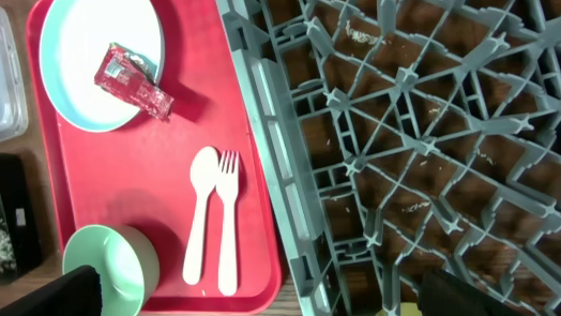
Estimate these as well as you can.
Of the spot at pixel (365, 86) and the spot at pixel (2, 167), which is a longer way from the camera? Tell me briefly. The spot at pixel (2, 167) is more distant.
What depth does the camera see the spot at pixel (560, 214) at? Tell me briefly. The spot at pixel (560, 214) sits about 26.4 cm away.
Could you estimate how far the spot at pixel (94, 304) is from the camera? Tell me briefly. Roughly 9.0 cm.
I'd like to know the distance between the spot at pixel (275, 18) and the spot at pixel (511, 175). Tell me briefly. Roughly 24.7 cm in a straight line.
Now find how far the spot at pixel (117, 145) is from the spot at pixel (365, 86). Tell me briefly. Around 29.8 cm, point to point.
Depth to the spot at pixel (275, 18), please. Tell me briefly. It's roughly 33.8 cm from the lens.
